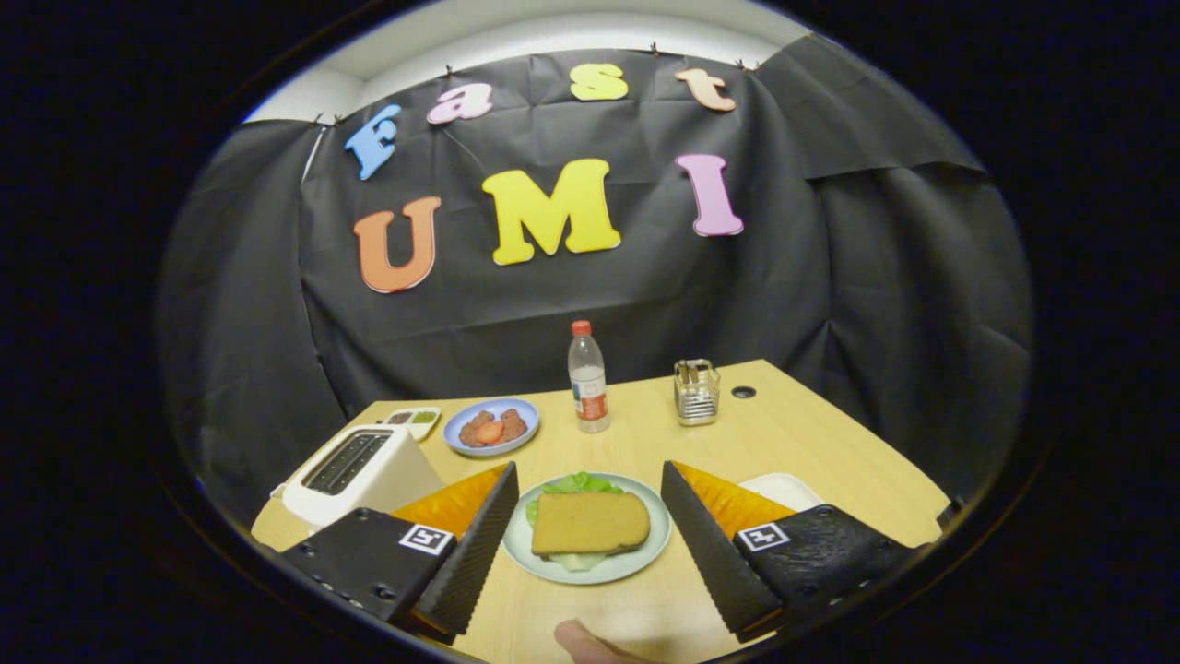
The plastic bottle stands 0.215 meters high.
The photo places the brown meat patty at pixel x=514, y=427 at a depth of 0.517 meters.
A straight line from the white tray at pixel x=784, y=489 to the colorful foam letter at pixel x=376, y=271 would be 1.112 meters long.
